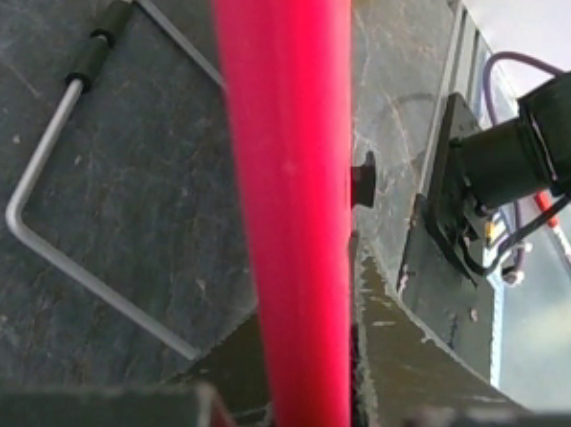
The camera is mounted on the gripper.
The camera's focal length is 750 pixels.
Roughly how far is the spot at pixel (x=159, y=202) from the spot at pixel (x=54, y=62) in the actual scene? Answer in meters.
0.069 metres
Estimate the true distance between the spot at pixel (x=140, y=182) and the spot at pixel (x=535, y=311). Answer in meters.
0.464 metres
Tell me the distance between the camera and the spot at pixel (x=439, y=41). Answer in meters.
0.717 metres
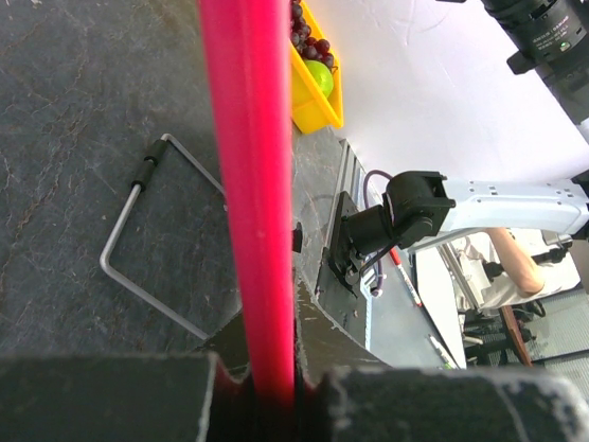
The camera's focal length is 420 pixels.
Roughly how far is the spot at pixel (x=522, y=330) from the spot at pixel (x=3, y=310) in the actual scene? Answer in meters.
4.968 metres
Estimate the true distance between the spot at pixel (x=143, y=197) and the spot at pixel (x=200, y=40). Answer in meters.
0.251 metres
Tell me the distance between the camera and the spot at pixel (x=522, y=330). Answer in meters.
4.326 metres
